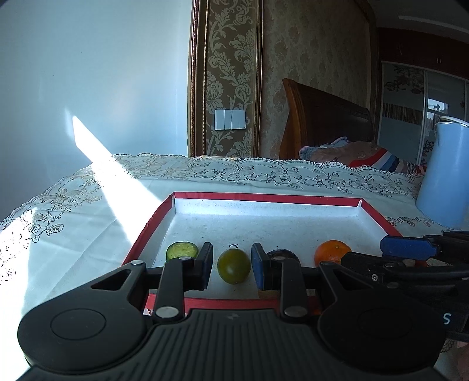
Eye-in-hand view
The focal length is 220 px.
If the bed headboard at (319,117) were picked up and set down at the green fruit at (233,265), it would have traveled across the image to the left.
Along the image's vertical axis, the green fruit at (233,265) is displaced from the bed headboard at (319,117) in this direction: down.
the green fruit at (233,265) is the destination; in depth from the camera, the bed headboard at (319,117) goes closer
